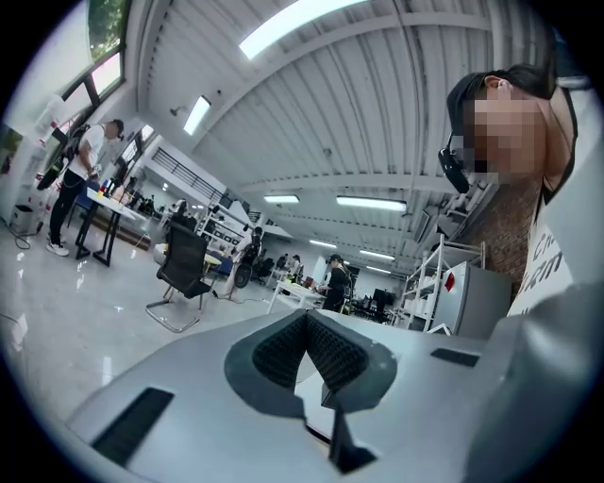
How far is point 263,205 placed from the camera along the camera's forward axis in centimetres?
483.3

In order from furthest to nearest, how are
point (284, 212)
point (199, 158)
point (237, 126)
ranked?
point (284, 212) > point (199, 158) > point (237, 126)

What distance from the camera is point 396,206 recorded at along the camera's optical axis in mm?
2024

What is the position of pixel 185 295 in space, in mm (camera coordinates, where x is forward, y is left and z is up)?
(1067, 1116, -535)

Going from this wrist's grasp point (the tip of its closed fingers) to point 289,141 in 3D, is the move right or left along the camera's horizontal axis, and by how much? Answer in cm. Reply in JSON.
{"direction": "left", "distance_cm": 26.0}

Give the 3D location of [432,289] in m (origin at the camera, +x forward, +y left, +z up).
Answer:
(1.676, -1.970, -0.766)

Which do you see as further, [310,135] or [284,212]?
[284,212]

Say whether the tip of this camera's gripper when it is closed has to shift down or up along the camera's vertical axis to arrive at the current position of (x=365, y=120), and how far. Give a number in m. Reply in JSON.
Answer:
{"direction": "up", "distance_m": 1.527}

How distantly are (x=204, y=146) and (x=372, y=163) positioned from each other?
4017mm

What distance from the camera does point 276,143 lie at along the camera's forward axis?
231.3 cm

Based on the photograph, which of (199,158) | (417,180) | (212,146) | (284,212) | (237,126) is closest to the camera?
(417,180)

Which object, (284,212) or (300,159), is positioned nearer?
(300,159)

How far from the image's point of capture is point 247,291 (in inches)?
139.49

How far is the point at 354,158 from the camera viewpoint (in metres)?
2.028

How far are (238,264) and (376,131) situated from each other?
3.125m

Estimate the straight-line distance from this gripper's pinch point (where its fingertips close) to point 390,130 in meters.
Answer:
2.166

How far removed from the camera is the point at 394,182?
194.1cm

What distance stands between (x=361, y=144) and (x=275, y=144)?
155.1 cm

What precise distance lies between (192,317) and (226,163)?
12.612 ft

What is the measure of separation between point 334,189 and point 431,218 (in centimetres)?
202.2

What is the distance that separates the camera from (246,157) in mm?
2967

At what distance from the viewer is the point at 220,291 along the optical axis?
2.695m

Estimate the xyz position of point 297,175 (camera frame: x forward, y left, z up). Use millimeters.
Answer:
(3062, 137, 1433)

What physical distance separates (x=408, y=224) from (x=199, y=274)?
155.53 inches

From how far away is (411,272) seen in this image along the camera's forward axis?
14.033 feet

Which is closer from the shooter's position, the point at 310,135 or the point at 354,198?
the point at 310,135

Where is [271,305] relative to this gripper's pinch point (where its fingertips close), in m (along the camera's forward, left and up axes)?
(1.978, 0.516, -0.982)
